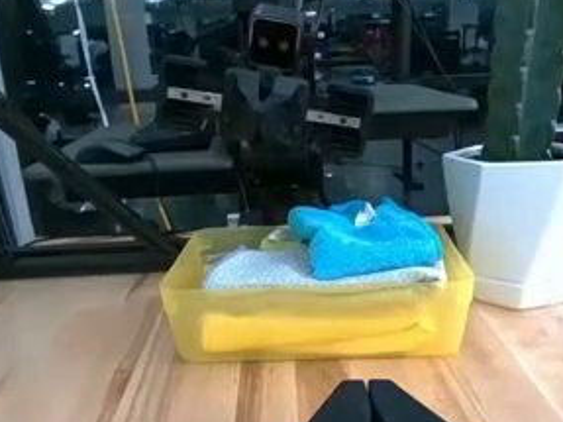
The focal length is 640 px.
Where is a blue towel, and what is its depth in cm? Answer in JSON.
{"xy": [393, 244], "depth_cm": 52.3}
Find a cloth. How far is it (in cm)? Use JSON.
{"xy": [250, 267], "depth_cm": 54.2}
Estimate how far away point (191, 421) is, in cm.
44.2
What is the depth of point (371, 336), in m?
0.521
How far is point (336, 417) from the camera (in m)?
0.089
